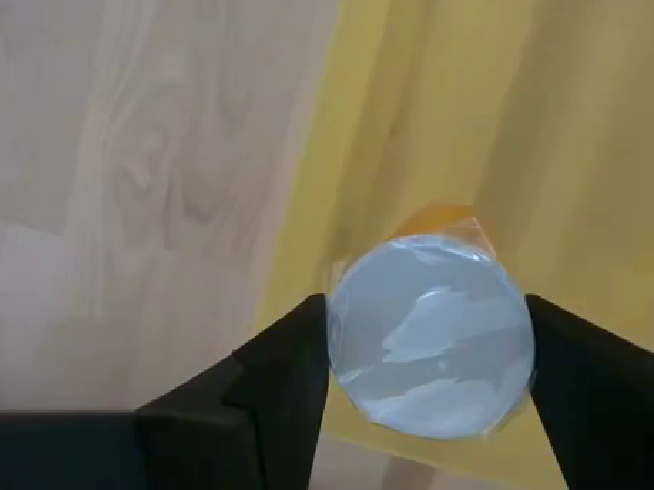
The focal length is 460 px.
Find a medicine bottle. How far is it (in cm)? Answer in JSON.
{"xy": [428, 338], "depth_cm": 9.5}
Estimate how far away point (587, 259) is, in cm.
21.7
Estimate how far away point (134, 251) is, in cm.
22.4
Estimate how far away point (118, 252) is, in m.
0.224
